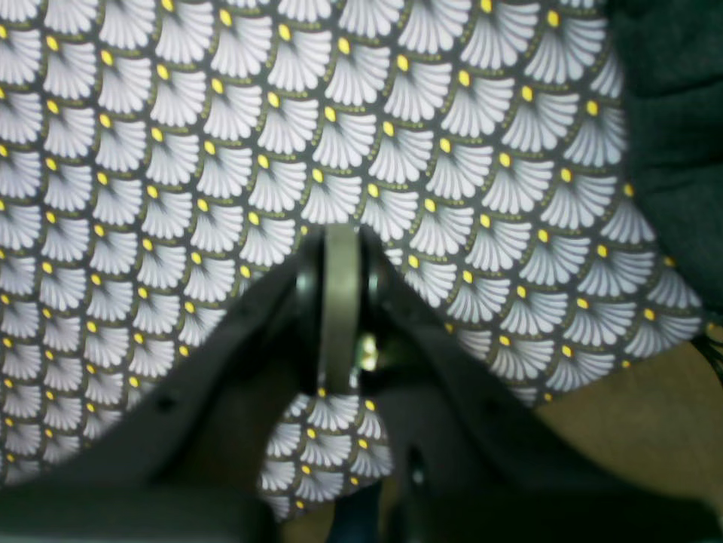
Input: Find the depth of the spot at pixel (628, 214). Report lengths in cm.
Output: 19.2 centimeters
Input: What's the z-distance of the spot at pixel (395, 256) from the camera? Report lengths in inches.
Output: 8.0 inches
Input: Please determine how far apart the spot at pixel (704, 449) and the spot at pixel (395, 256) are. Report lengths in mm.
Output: 1240 millimeters
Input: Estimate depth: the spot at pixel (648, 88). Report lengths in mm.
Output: 170 millimeters
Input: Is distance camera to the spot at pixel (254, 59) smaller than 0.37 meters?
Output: yes
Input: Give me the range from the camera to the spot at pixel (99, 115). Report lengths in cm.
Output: 19.5 centimeters
